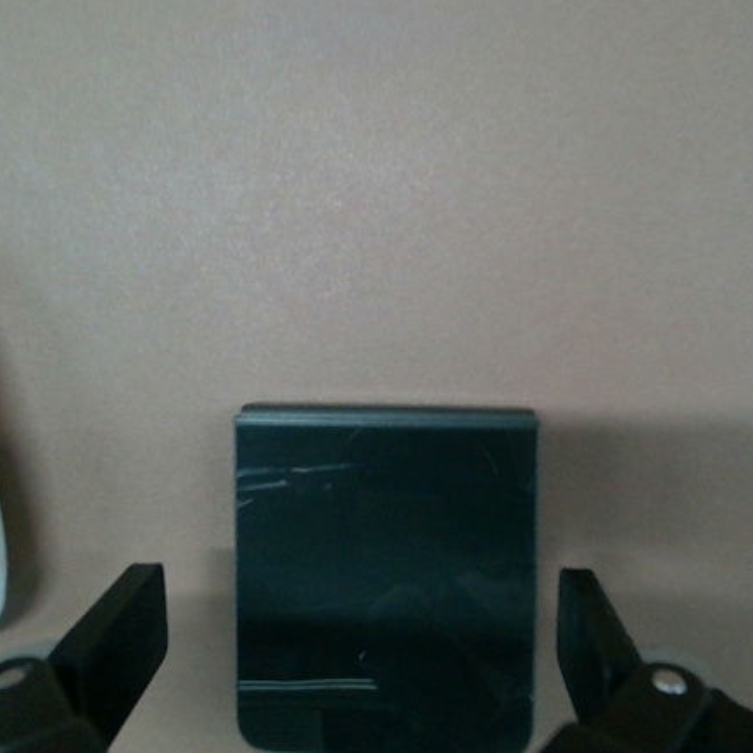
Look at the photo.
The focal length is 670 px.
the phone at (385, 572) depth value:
0.16 meters.
